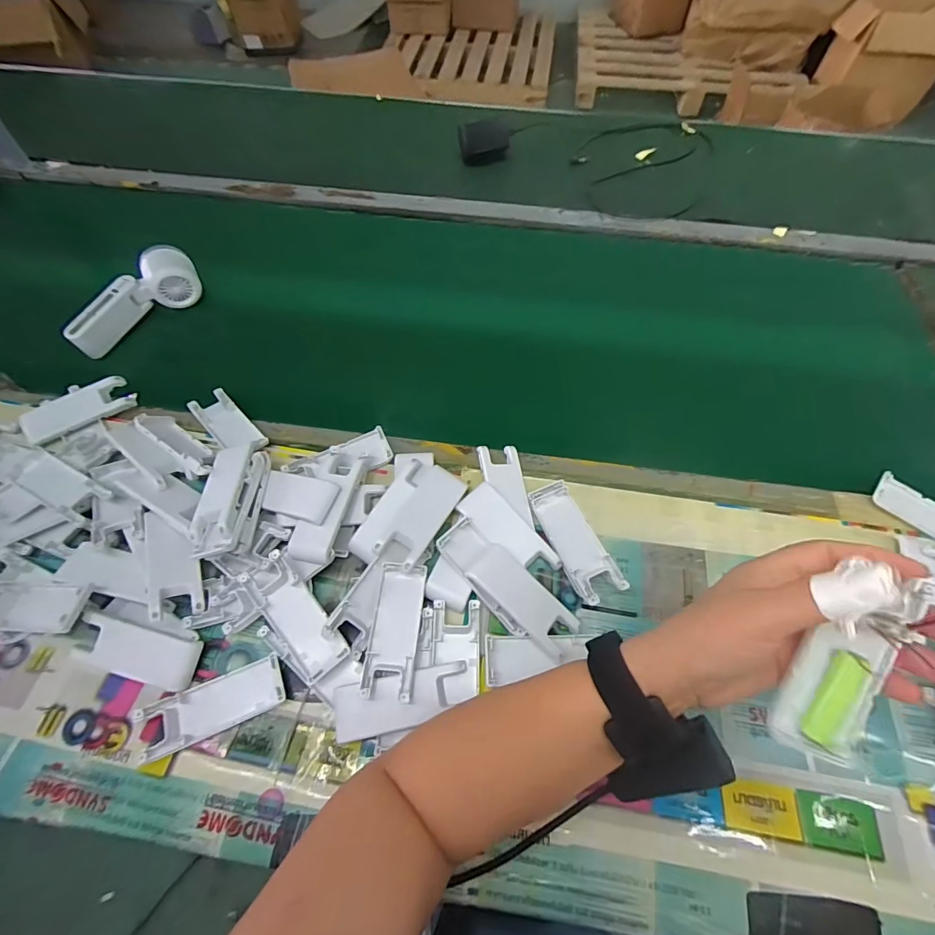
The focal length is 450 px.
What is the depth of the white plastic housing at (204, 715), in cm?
35.5
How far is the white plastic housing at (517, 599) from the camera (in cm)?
38.3
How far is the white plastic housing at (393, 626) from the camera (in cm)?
36.7
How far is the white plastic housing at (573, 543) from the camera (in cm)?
41.6
